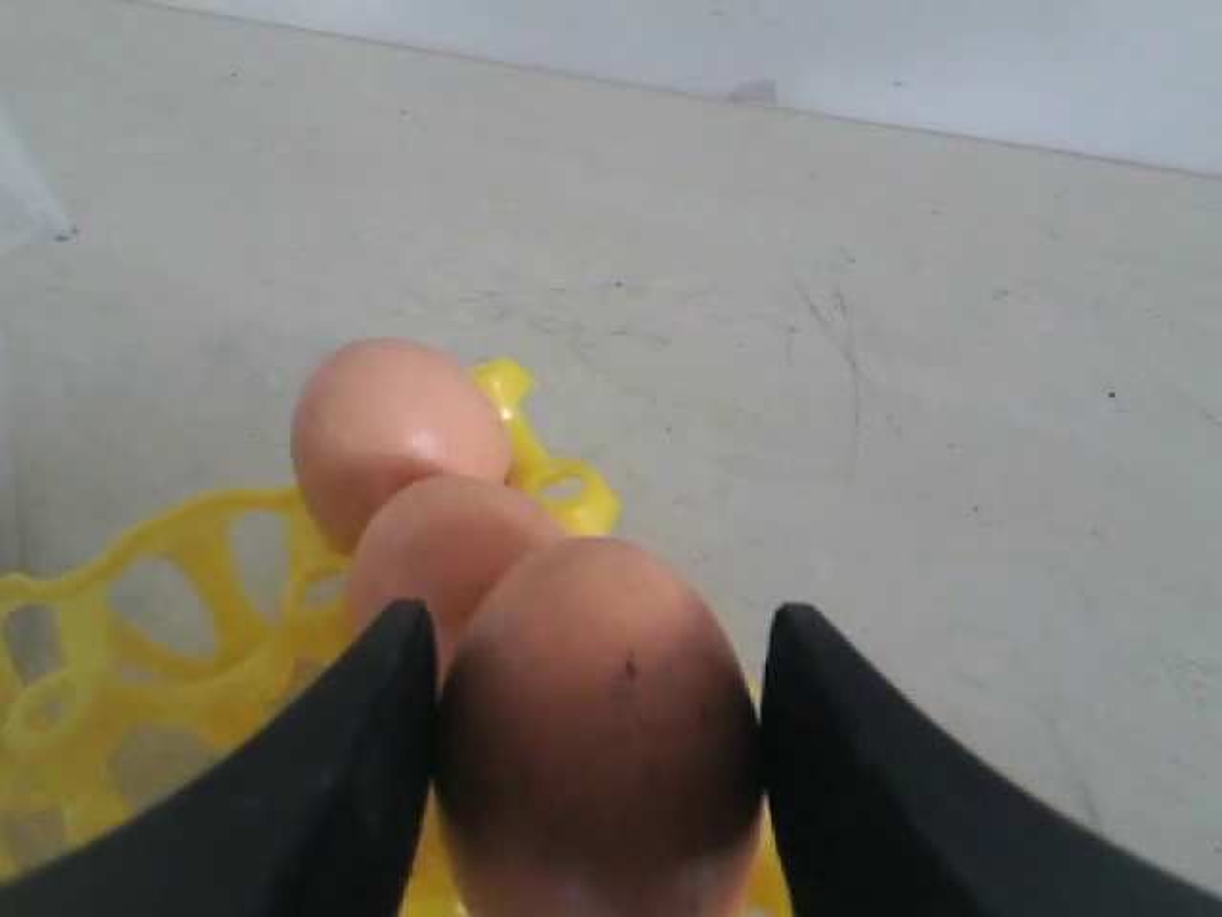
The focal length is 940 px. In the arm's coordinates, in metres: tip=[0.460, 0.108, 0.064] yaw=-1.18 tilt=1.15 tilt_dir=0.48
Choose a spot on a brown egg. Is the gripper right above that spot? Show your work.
Brown egg: pixel (600, 768)
Where the gripper would land: (603, 670)
Gap right in the image ≈ 0.003 m
Gap up in the image ≈ -0.020 m
Image right, in the arm's axes = (cos(yaw), sin(yaw)) = (cos(-1.18), sin(-1.18)) = (0.381, -0.925)
Image up, in the arm's axes = (-sin(yaw), cos(yaw)) = (0.925, 0.381)
Move = gap right × image right + gap up × image up = 0.003 × (0.381, -0.925) + (-0.020) × (0.925, 0.381) = (-0.017, -0.010) m
New position = tip + move = (0.460, 0.108) + (-0.017, -0.010) = (0.443, 0.098) m
Distance to move = √((-0.017)² + (-0.010)²) = 0.01972 m
Lined up (within 0.02 m)? 0.01972 < 0.02, so yes
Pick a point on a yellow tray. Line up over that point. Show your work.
Yellow tray: pixel (125, 705)
Where the gripper would land: (603, 670)
Gap right in the image ≈ -0.094 m
Gap up in the image ≈ 0.022 m (measured in the arm's xy plane; from this camera angle, the point appears below the landing spot)
Image right, in the arm's axes = (cos(yaw), sin(yaw)) = (cos(-1.18), sin(-1.18)) = (0.381, -0.925)
Image up, in the arm's axes = (-sin(yaw), cos(yaw)) = (0.925, 0.381)
Move = gap right × image right + gap up × image up = -0.094 × (0.381, -0.925) + 0.022 × (0.925, 0.381) = (-0.015, 0.095) m
New position = tip + move = (0.460, 0.108) + (-0.015, 0.095) = (0.445, 0.203) m
Distance to move = √((-0.015)² + 0.095²) = 0.096 m
Lined up before the move (within 0.02 m)? 0.096 ≥ 0.02, so no
